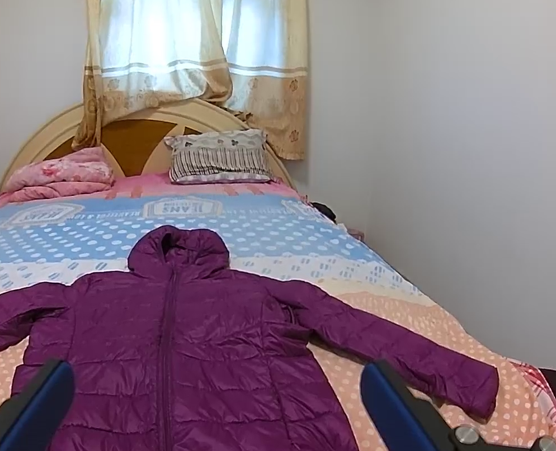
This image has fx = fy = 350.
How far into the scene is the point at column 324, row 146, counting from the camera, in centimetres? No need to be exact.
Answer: Estimated at 221 cm.
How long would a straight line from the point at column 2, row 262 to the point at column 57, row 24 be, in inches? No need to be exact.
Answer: 71 in
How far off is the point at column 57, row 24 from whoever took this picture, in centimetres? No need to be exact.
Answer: 159 cm, roughly.
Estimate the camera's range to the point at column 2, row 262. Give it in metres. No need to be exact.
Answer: Roughly 0.70 m from the viewpoint.
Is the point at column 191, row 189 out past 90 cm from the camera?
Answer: yes
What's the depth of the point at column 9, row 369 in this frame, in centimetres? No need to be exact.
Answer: The depth is 36 cm.
